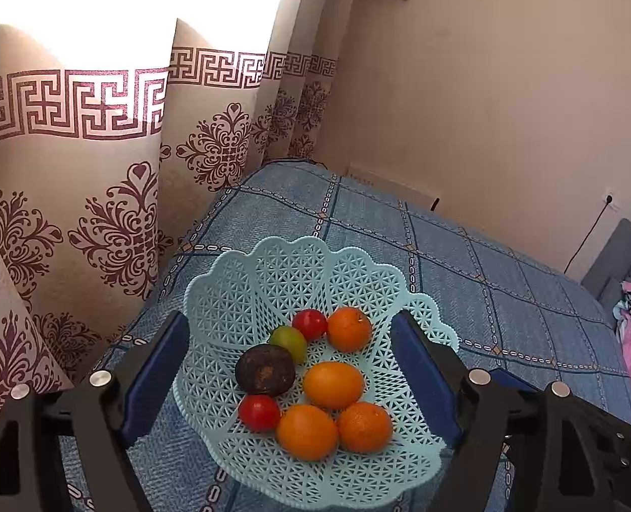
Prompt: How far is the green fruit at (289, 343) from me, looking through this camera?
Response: 225 mm

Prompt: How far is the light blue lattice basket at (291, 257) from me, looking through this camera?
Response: 274 mm

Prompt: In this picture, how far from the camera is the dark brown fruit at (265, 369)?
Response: 201 mm

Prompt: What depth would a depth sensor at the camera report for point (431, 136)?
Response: 1143 mm

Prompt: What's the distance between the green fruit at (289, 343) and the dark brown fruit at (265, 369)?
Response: 30 mm

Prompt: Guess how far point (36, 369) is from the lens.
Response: 125 mm

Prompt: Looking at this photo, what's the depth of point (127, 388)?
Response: 69 mm

